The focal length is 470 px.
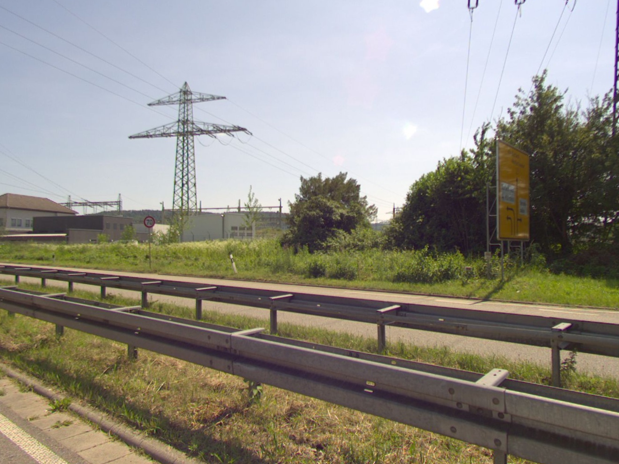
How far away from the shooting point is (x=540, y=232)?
2391 cm

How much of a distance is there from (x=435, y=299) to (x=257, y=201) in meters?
24.4

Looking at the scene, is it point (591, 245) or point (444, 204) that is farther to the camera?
point (444, 204)

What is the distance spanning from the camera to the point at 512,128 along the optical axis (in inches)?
972

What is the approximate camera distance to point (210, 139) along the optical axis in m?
66.8

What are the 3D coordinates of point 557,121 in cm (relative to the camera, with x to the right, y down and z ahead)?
(1221, -528, 2296)

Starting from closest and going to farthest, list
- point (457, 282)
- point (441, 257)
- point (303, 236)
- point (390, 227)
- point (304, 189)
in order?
point (457, 282), point (441, 257), point (390, 227), point (303, 236), point (304, 189)

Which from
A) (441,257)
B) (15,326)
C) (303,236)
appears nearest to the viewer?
(15,326)

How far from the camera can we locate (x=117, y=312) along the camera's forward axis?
9.29m

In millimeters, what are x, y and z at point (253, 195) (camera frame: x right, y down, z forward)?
(-4495, -2850, 37771)

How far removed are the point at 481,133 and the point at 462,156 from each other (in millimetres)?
1781

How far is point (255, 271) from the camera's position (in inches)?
923

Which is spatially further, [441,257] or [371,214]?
[371,214]

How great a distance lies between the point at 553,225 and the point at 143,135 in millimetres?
57637

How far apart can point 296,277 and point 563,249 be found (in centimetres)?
1383

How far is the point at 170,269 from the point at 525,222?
1999 cm

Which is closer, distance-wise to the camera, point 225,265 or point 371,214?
point 225,265

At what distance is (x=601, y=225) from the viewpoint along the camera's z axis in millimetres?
22734

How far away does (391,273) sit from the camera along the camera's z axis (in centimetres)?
1890

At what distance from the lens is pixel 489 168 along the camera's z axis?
2498 centimetres

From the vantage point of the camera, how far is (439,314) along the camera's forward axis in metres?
11.1

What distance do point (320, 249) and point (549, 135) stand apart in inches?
557

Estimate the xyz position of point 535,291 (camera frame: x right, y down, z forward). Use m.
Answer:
(7.24, 1.84, 14.98)
